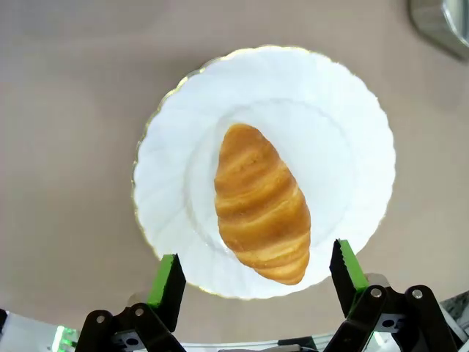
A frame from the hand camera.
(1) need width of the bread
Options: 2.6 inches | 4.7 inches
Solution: 2.6 inches
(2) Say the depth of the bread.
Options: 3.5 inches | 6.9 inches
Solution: 6.9 inches
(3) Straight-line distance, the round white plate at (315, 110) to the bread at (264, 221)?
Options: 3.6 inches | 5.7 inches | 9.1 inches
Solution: 3.6 inches
